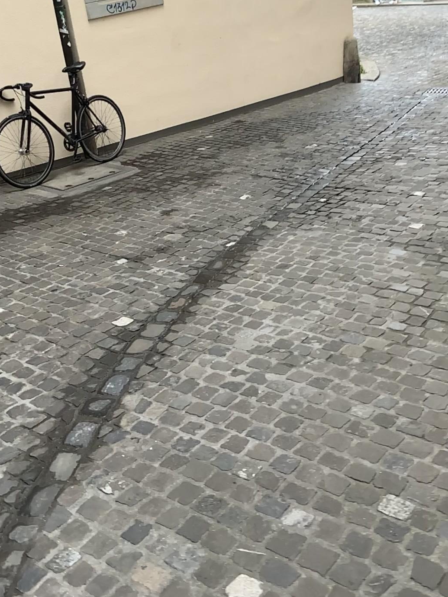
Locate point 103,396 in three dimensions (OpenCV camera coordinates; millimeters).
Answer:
(-521, 422, 3022)

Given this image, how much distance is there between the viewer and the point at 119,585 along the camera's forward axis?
2.08 metres

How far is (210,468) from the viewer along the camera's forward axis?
8.23 feet

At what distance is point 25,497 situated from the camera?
2.49m

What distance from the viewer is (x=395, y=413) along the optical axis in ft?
8.81

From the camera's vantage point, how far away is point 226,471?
2482 mm

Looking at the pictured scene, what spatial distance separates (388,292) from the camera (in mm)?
3683

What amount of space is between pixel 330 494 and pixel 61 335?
179cm

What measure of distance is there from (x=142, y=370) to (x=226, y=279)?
1.06 m

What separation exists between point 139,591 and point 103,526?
316 mm

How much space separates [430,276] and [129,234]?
2171 mm

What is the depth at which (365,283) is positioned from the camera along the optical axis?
3824 mm

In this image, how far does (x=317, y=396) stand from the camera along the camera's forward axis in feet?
9.34

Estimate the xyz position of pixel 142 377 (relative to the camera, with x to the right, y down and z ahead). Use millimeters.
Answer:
(-367, 352, 3141)

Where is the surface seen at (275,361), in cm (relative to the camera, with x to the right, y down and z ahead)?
(23, 28, 315)

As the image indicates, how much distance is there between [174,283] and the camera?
4.11 m
